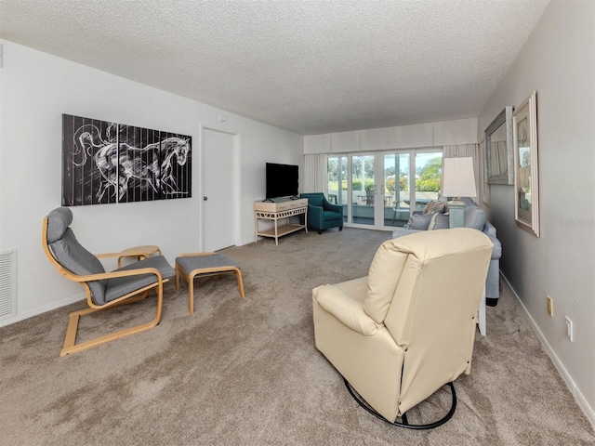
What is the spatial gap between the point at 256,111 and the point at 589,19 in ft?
13.0

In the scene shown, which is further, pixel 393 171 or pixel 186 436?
pixel 393 171

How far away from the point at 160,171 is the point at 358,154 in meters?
4.56

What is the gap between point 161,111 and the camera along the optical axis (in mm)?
3508

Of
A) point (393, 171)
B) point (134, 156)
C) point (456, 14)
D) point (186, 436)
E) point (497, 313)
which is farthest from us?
point (393, 171)

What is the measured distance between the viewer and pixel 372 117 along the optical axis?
502 cm

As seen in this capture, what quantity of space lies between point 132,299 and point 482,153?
17.7 ft

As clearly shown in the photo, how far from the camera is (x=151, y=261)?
8.40 ft

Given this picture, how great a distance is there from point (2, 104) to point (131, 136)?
1.01 metres

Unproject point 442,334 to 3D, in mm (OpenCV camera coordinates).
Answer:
(712, 543, 1346)

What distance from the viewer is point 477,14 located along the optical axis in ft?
6.48

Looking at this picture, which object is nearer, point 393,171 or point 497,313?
point 497,313

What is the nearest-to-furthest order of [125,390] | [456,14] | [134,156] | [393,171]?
[125,390]
[456,14]
[134,156]
[393,171]

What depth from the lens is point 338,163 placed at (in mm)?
6879

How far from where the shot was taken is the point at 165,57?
2.59 metres

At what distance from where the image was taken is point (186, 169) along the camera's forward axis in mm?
3814

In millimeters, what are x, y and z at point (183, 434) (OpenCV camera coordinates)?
(-518, 963, 1252)

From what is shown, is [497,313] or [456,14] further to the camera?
[497,313]

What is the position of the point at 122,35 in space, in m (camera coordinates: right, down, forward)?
(-1.42, -1.51, 2.22)

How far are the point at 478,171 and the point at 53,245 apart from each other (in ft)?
19.9

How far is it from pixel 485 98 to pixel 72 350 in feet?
17.7

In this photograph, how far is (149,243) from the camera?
11.3ft

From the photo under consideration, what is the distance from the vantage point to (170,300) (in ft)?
8.82
